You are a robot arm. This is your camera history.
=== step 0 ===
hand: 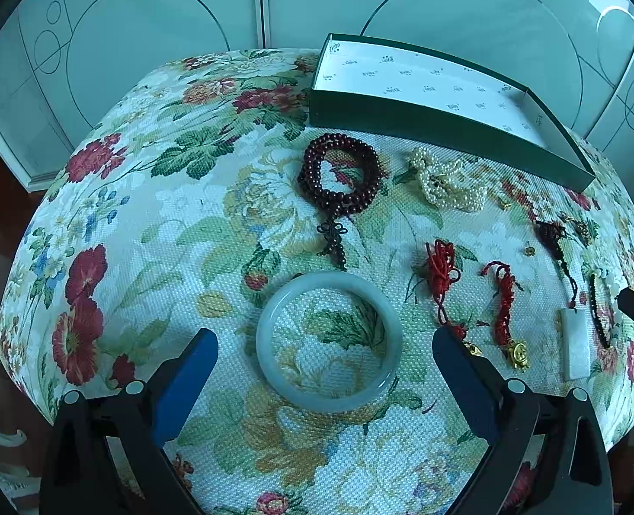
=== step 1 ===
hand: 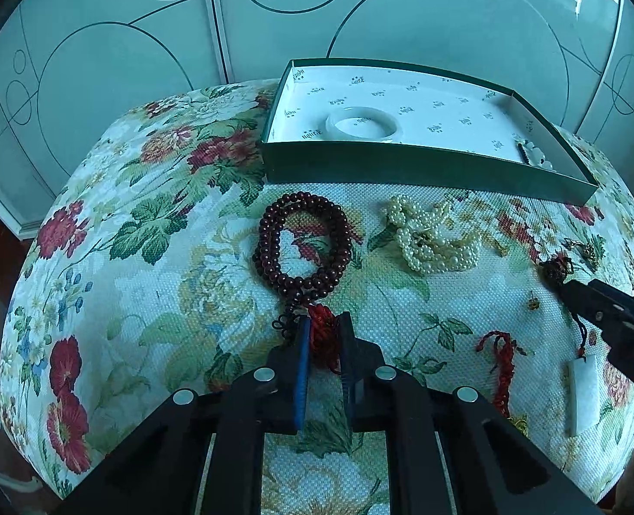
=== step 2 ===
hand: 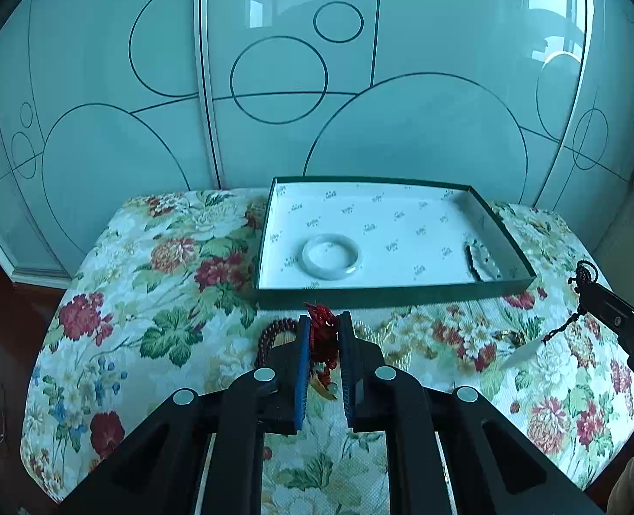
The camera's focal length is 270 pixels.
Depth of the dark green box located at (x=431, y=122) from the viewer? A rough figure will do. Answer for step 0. approximately 18 centimeters
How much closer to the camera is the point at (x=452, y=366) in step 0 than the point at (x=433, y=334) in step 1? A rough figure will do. 4 centimeters
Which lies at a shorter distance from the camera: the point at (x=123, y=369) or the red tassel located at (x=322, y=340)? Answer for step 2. the red tassel located at (x=322, y=340)
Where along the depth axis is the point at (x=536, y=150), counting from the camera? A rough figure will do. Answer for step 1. approximately 21 centimeters
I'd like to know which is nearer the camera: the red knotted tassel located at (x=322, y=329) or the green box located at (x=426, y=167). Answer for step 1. the red knotted tassel
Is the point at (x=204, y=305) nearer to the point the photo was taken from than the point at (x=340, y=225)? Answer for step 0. yes
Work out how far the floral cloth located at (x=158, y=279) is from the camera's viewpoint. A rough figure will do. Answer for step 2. approximately 28 centimeters
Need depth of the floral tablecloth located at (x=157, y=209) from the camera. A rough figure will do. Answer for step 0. approximately 16 centimeters
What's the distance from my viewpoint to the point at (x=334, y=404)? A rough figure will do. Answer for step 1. approximately 11 centimeters
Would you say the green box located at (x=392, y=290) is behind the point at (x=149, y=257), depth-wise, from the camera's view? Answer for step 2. no
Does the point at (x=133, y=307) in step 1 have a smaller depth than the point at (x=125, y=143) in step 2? yes
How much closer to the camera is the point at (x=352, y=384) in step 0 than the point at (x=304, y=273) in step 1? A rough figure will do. 3 centimeters
